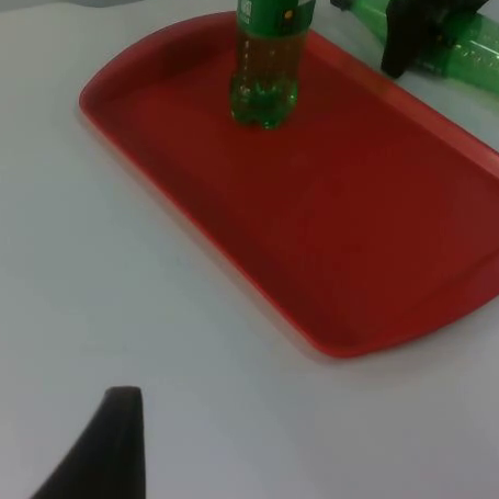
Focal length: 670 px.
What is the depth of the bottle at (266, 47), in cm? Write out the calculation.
Actual size ≈ 5.3 cm
Opposite edges: (237, 45), (301, 51)
Size in pixels = √((301 - 237)² + (51 - 45)²) = 64 px
Distance = focal length × actual size / size in pixels = 670 × 5.3 / 64 = 55.5 cm
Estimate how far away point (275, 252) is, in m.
0.511
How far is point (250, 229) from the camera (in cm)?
52.5
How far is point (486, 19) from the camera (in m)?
0.621
